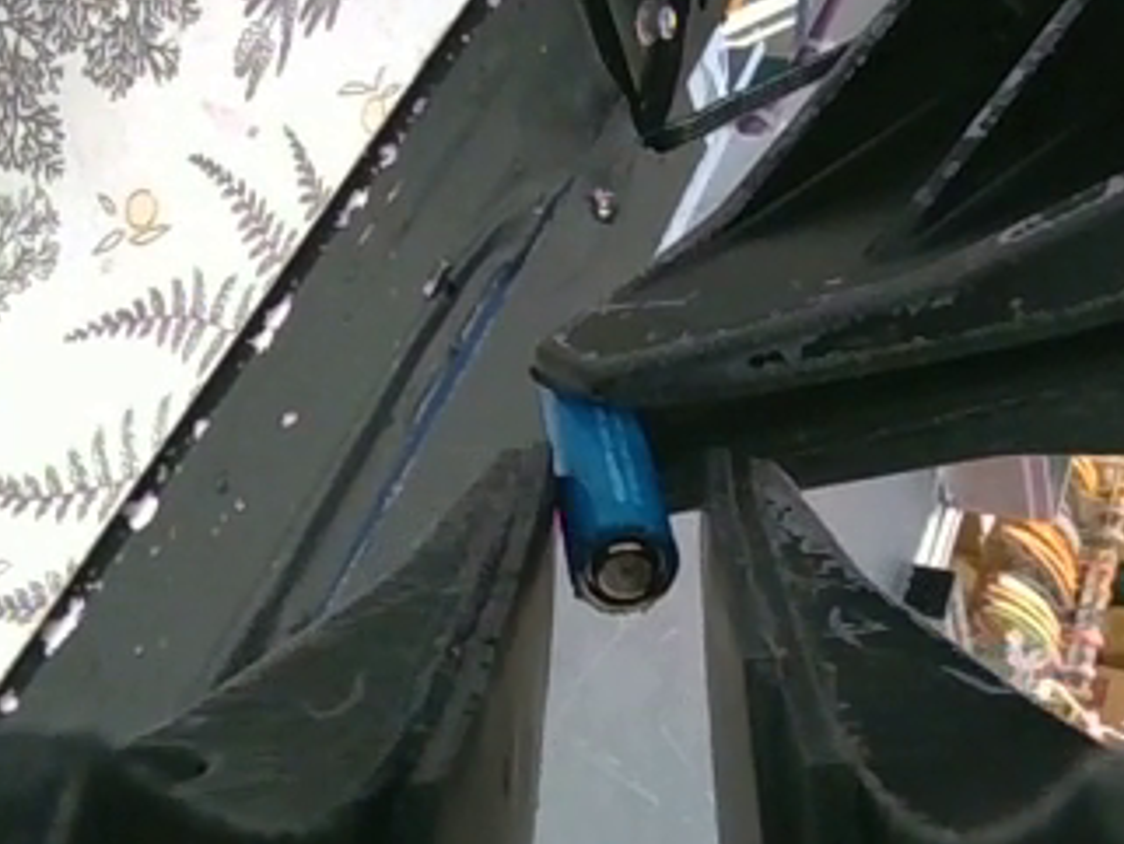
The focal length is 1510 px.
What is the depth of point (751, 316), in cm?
15.2
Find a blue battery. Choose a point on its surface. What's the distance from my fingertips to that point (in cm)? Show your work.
Where the fingertips would meet: pixel (643, 493), depth: about 14.9 cm
Blue battery: pixel (611, 513), depth: about 14.2 cm
Ahead = object depth - fingertip depth = 14.2 - 14.9 = -0.7 cm
Right of the fingertips: about -0.3 cm
Down from the fingertips: about 0.1 cm
Total distance = sqrt(ahead^2 + right^2 + down^2) = sqrt((-0.7)^2 + (-0.3)^2 + 0.1^2) = 0.8 cm
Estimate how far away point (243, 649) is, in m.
0.32
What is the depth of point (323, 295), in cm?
32.6
